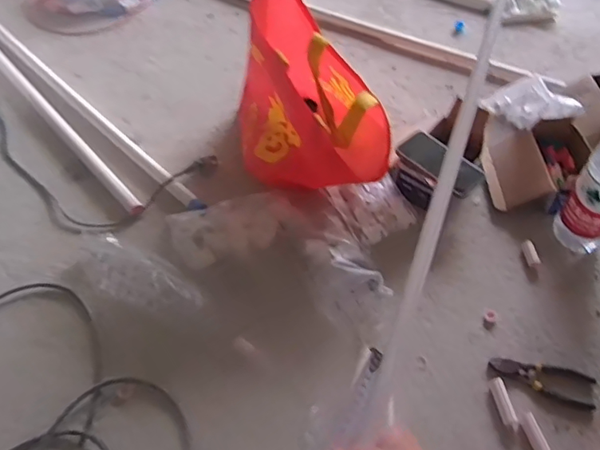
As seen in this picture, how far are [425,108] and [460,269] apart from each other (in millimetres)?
433

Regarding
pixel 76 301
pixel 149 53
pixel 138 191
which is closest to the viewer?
pixel 76 301

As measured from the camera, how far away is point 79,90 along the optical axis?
4.014 ft

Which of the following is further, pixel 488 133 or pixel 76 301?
pixel 488 133

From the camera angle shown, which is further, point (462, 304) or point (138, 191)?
point (138, 191)

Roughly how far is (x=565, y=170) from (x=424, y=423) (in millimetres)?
579

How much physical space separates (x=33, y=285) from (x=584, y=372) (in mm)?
881

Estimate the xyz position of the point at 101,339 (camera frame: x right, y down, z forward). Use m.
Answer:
(-0.290, 0.171, 0.836)

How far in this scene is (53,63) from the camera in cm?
125.9

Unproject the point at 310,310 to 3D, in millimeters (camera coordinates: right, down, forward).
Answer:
(23, 137, 839)

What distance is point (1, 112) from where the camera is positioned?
116.8cm

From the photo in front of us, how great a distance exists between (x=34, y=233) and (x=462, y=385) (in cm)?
77.9

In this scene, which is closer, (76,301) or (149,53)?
(76,301)

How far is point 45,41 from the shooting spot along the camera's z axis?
1302 mm

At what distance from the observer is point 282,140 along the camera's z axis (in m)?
0.965

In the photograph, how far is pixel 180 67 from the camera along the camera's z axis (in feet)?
4.105

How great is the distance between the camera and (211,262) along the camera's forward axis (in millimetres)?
886

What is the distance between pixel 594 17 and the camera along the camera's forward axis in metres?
1.327

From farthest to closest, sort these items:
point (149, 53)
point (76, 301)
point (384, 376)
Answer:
point (149, 53) → point (76, 301) → point (384, 376)

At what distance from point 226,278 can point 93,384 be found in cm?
23.6

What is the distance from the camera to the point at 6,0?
1406mm

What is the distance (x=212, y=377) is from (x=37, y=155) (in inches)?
23.94

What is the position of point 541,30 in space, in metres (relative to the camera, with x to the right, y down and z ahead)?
(0.658, -0.529, 1.302)
